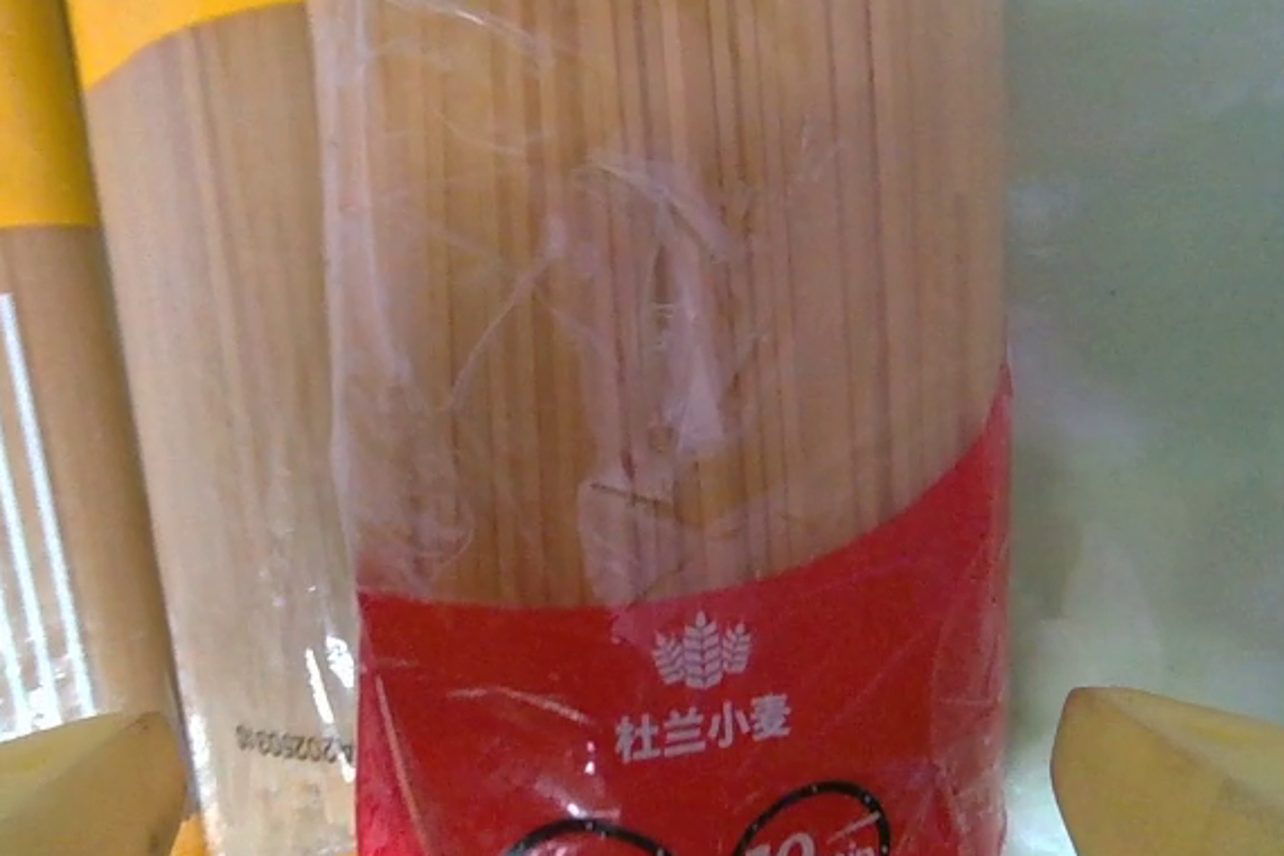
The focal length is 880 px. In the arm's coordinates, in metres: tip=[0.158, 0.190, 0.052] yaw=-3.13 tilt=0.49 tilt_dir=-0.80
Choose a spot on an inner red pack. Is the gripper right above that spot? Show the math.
Inner red pack: at (764, 758)
Spot straight below the gripper: (615, 743)
Gap right in the picture ≈ 0.016 m
Gap up in the picture ≈ 0.001 m
Picture right, in the arm's axes = (cos(yaw), sin(yaw)) = (cos(-3.13), sin(-3.13)) = (-1.000, -0.012)
Picture up, in the arm's axes = (-sin(yaw), cos(yaw)) = (0.012, -1.000)
Move = gap right × picture right + gap up × picture up = 0.016 × (-1.000, -0.012) + 0.001 × (0.012, -1.000) = (-0.016, -0.001) m
Target = tip + move = (0.158, 0.190) + (-0.016, -0.001) = (0.142, 0.189) m
Distance to move = √((-0.016)² + (-0.001)²) = 0.016 m
Lined up (within 0.02 m)? 0.016 < 0.02, so yes
